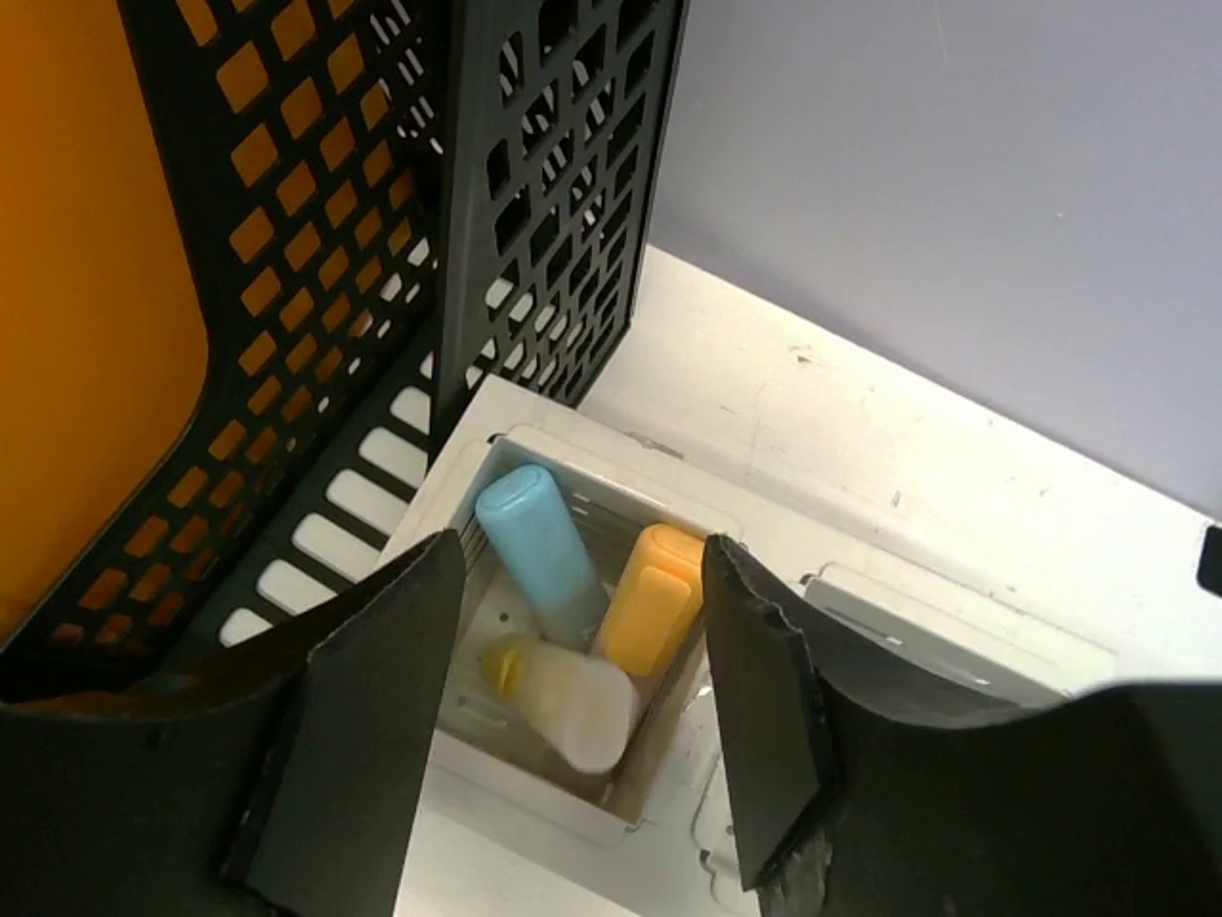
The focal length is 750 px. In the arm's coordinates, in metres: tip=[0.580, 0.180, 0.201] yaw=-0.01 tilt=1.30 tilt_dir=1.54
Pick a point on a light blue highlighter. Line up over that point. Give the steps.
Light blue highlighter: pixel (524, 516)
Spot straight below the gripper: (570, 640)
Error right in the image ≈ -0.014 m
Error up in the image ≈ 0.026 m
Image right, in the arm's axes = (cos(yaw), sin(yaw)) = (cos(-0.01), sin(-0.01)) = (1.000, -0.010)
Image up, in the arm's axes = (-sin(yaw), cos(yaw)) = (0.010, 1.000)
Move = error right · image right + error up · image up = -0.014 · (1.000, -0.010) + 0.026 · (0.010, 1.000) = (-0.014, 0.026) m
Target = tip + move = (0.580, 0.180) + (-0.014, 0.026) = (0.566, 0.206) m
Distance to move = √((-0.014)² + 0.026²) = 0.030 m
Lined up already (within 0.02 m)? 0.030 ≥ 0.02, so no
